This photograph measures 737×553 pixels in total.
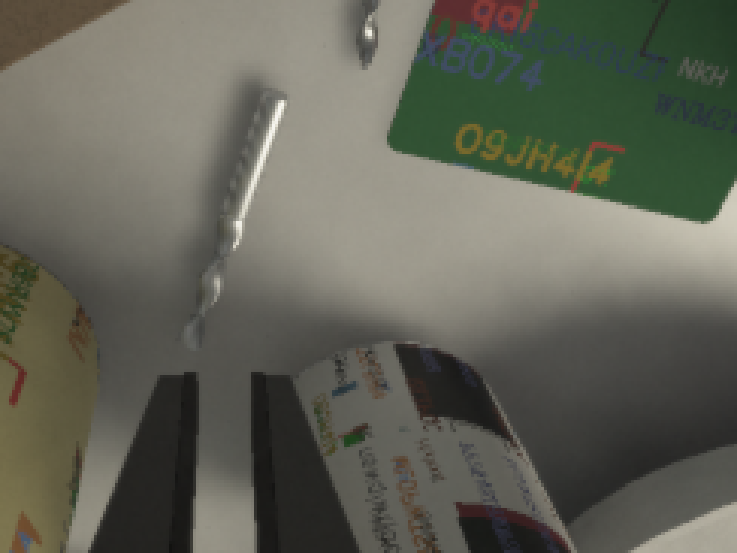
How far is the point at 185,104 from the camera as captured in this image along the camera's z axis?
0.18 metres

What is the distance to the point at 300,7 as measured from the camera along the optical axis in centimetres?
17.1

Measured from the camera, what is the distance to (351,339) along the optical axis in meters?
0.22

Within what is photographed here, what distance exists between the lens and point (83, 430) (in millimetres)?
173

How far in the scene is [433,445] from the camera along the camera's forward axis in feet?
0.59

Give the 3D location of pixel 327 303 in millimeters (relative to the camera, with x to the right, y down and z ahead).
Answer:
(-11, 7, 209)

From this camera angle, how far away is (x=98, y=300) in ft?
0.64

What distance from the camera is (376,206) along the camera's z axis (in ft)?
0.65

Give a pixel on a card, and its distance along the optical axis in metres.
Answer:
[596, 71], 0.190 metres

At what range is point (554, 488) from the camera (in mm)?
254
